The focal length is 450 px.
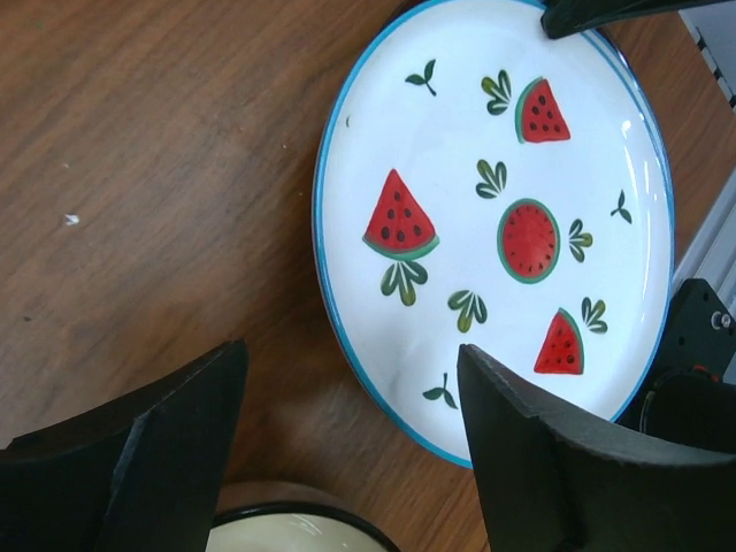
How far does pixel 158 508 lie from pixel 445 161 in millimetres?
159

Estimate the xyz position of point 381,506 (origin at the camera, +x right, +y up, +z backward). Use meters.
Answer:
(0.003, -0.116, -0.229)

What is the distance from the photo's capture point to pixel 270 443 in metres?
0.206

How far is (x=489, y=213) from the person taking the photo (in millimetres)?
204

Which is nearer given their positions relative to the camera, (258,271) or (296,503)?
(296,503)

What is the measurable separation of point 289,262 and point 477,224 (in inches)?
3.45

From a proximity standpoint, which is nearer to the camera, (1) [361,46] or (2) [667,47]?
(1) [361,46]

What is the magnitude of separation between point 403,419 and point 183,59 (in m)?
0.174

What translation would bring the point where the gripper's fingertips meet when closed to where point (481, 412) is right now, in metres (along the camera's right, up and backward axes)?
(0.036, -0.010, 0.031)

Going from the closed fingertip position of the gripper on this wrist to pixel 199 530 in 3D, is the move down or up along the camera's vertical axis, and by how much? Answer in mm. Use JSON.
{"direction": "down", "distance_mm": 36}

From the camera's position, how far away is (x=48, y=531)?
5.8 centimetres

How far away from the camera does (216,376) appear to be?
11.8 cm

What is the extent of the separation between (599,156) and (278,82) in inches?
6.62

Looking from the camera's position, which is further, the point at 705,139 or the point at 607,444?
the point at 705,139

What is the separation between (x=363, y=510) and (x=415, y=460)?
3.6 centimetres

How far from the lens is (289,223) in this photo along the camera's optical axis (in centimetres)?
20.8

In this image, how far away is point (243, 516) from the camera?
0.459ft

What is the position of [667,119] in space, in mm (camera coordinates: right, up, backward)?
(209, 115, -317)

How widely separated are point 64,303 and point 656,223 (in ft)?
0.953

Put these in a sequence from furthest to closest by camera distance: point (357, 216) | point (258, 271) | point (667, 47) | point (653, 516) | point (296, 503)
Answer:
point (667, 47)
point (258, 271)
point (357, 216)
point (296, 503)
point (653, 516)

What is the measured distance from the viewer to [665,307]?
9.55 inches

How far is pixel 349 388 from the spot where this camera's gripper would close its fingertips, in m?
0.079

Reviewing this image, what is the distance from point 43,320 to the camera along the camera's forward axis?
0.170m

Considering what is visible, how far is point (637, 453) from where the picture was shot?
63 mm

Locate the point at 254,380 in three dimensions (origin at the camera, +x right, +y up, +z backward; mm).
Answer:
(-55, -45, -203)

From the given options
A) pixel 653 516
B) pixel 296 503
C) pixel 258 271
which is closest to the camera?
pixel 653 516

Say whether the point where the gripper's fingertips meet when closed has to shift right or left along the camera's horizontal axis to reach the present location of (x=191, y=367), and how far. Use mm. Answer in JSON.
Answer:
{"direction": "left", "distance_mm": 39}
